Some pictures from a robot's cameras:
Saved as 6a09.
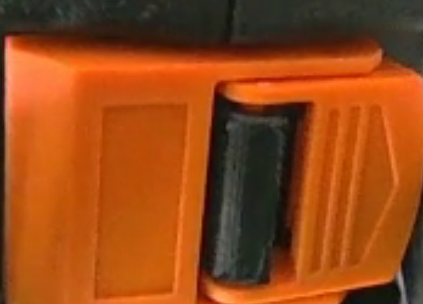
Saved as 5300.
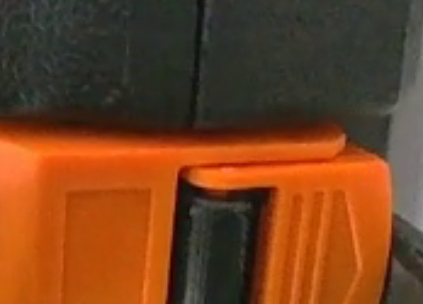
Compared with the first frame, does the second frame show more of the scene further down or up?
Up

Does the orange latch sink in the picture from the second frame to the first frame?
No

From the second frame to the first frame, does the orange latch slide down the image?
No

